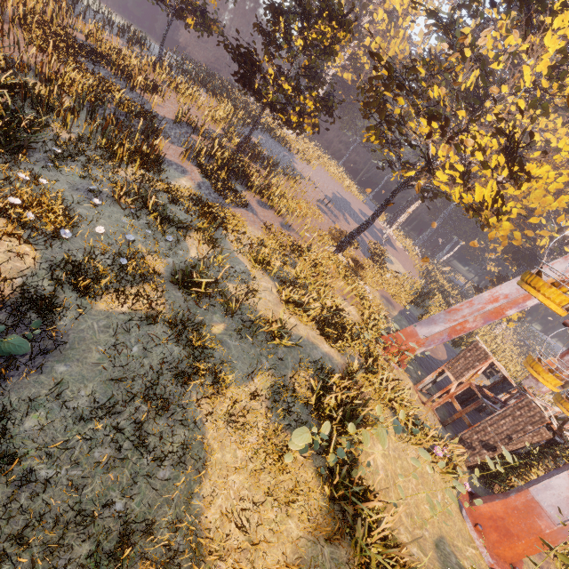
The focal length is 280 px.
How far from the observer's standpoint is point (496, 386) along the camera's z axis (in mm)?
16953

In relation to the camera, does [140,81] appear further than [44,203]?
Yes

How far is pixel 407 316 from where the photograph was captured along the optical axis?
23.2 metres

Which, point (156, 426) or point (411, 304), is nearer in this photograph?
point (156, 426)

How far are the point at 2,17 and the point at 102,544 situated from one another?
2546 centimetres

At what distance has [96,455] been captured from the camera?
5.47 meters

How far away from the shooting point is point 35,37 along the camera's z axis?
16.2 meters

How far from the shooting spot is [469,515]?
32.9ft

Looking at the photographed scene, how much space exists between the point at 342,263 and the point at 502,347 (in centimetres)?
3445

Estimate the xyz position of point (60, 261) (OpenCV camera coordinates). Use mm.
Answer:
(-5653, -571, 7164)

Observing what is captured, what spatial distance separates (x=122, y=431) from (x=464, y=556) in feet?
35.3

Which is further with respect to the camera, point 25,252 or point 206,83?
point 206,83

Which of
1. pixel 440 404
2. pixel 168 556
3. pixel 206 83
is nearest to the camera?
pixel 168 556

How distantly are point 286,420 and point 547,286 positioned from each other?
28.9 feet

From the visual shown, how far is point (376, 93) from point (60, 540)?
22294 millimetres

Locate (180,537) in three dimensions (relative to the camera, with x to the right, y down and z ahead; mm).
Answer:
(-1912, 4629, 5207)

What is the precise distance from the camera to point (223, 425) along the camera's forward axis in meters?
7.05

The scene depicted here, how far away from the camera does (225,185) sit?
18297 mm

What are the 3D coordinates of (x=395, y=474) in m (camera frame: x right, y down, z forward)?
(3.76, 6.45, 9.66)

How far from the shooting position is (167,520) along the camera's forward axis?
5426 mm

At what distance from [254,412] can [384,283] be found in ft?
67.5

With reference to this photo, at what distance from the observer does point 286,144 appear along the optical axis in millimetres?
36562

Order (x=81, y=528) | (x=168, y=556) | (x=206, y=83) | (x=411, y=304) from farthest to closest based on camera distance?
(x=206, y=83) > (x=411, y=304) > (x=168, y=556) > (x=81, y=528)
